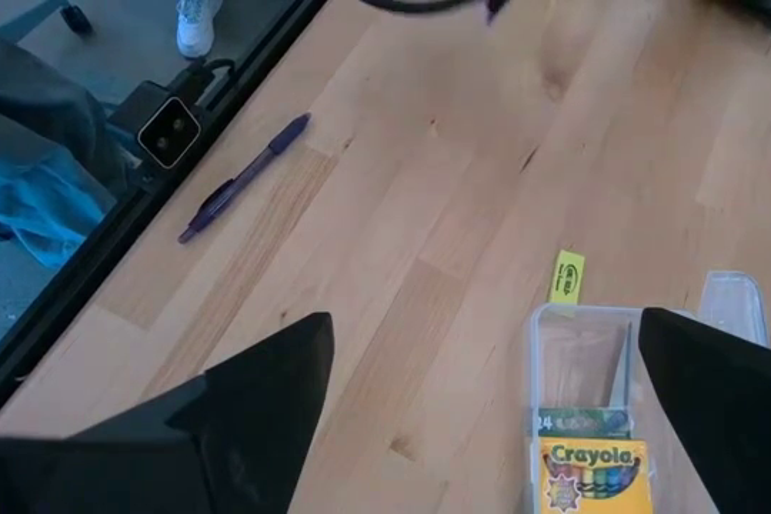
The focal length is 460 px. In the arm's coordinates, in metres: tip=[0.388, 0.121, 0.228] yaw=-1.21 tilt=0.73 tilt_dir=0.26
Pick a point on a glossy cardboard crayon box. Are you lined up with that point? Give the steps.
Glossy cardboard crayon box: at (623, 476)
Spot straight below the gripper: (425, 400)
Error right in the picture ~ 0.123 m
Error up in the picture ~ -0.048 m
Picture right, in the arm's axes = (cos(yaw), sin(yaw)) = (cos(-1.21), sin(-1.21)) = (0.353, -0.936)
Picture up, in the arm's axes = (-sin(yaw), cos(yaw)) = (0.936, 0.353)
Move = error right * picture right + error up * picture up = 0.123 * (0.353, -0.936) + (-0.048) * (0.936, 0.353) = (-0.002, -0.132) m
Target = tip + move = (0.388, 0.121) + (-0.002, -0.132) = (0.386, -0.011) m
Distance to move = sqrt((-0.002)**2 + (-0.132)**2) = 0.132 m
Lined up (within 0.02 m)? 0.132 >= 0.02, so no
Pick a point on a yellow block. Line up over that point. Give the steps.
Yellow block: at (568, 266)
Spot straight below the gripper: (425, 400)
Error right in the picture ~ 0.113 m
Error up in the picture ~ 0.103 m
Picture right, in the arm's axes = (cos(yaw), sin(yaw)) = (cos(-1.21), sin(-1.21)) = (0.353, -0.936)
Picture up, in the arm's axes = (-sin(yaw), cos(yaw)) = (0.936, 0.353)
Move = error right * picture right + error up * picture up = 0.113 * (0.353, -0.936) + 0.103 * (0.936, 0.353) = (0.136, -0.069) m
Target = tip + move = (0.388, 0.121) + (0.136, -0.069) = (0.524, 0.052) m
Distance to move = sqrt(0.136**2 + (-0.069)**2) = 0.153 m
Already lined up (within 0.02 m)? 0.153 >= 0.02, so no
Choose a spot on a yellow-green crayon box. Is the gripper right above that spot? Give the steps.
Yellow-green crayon box: at (594, 483)
Spot straight below the gripper: (425, 400)
Error right in the picture ~ 0.105 m
Error up in the picture ~ -0.051 m
Picture right, in the arm's axes = (cos(yaw), sin(yaw)) = (cos(-1.21), sin(-1.21)) = (0.353, -0.936)
Picture up, in the arm's axes = (-sin(yaw), cos(yaw)) = (0.936, 0.353)
Move = error right * picture right + error up * picture up = 0.105 * (0.353, -0.936) + (-0.051) * (0.936, 0.353) = (-0.011, -0.116) m
Target = tip + move = (0.388, 0.121) + (-0.011, -0.116) = (0.377, 0.005) m
Distance to move = sqrt((-0.011)**2 + (-0.116)**2) = 0.117 m
Lined up (within 0.02 m)? 0.117 >= 0.02, so no
